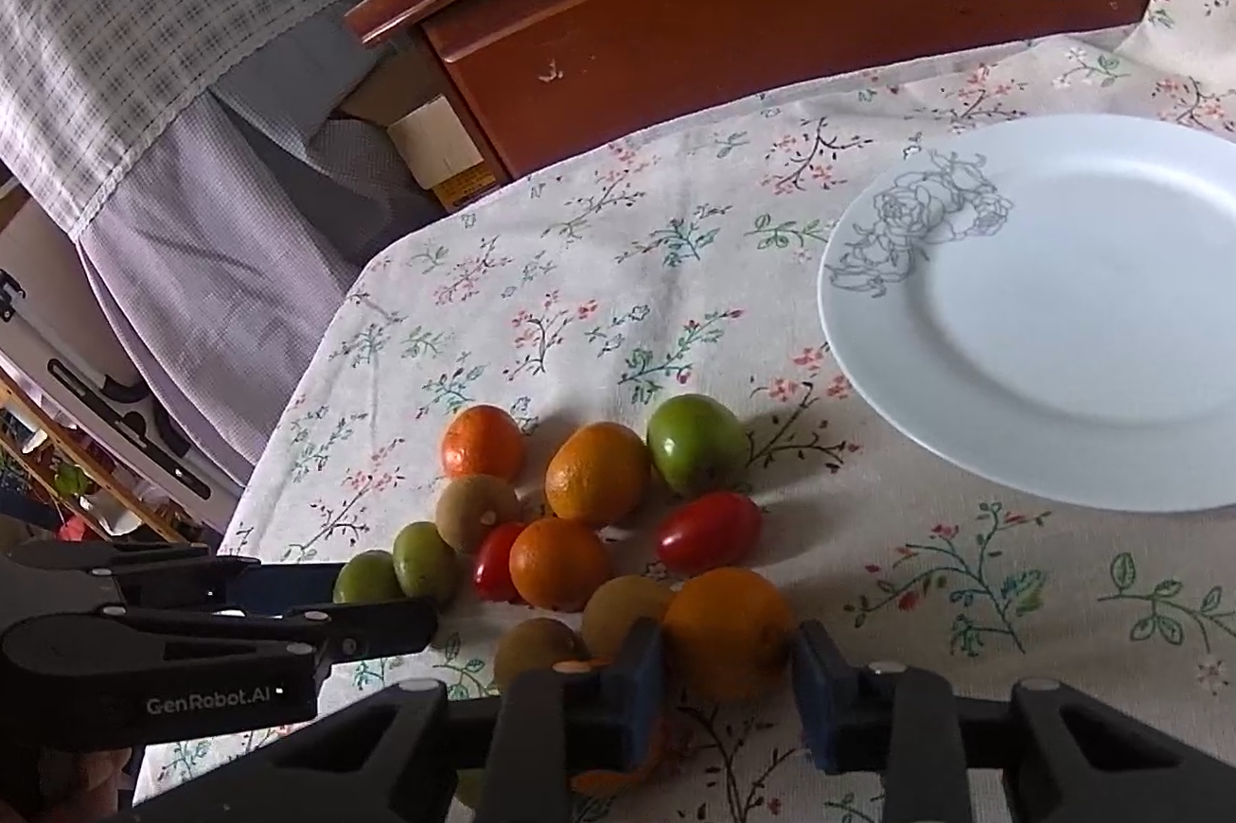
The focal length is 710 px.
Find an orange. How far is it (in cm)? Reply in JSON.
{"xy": [726, 635], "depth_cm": 14.0}
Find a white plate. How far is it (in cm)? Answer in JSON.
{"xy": [1109, 308], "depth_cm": 20.4}
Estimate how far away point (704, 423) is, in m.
0.208
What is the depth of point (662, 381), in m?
0.265
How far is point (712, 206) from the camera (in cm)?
32.6
